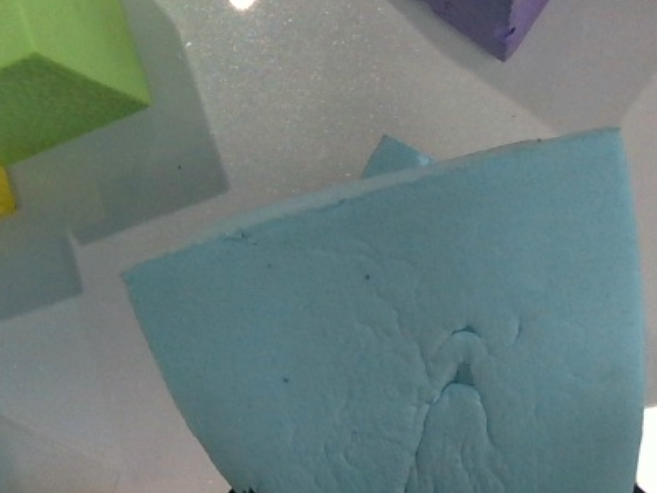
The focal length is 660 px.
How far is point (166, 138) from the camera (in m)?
0.230
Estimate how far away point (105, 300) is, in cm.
24.0
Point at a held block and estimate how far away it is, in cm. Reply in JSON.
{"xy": [427, 392], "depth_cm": 8.1}
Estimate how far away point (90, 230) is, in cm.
23.8
